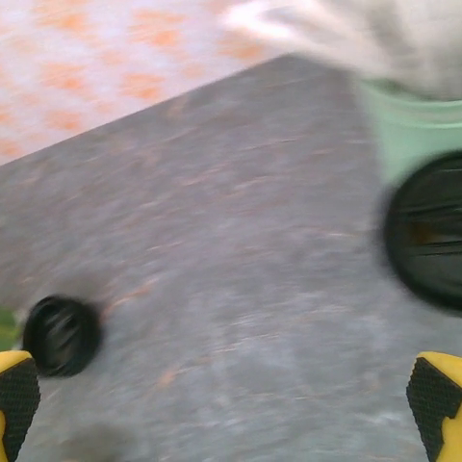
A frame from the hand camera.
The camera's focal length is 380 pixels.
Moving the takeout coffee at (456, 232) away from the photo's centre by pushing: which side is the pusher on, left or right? left
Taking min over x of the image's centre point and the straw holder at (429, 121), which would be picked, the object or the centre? the centre
